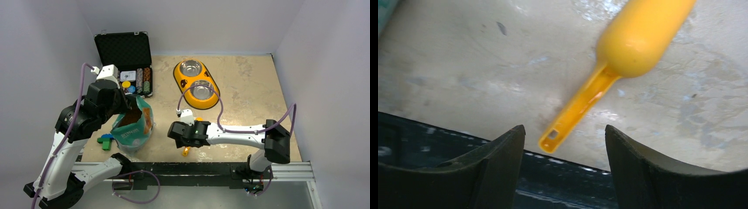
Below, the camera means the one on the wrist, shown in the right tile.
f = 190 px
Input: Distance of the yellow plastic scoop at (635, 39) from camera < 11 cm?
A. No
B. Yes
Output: A.
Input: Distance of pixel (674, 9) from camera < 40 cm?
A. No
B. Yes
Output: B.
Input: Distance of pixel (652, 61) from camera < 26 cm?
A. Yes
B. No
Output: A.
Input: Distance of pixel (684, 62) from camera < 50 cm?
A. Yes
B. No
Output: A.
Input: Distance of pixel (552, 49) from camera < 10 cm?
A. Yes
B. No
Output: B.
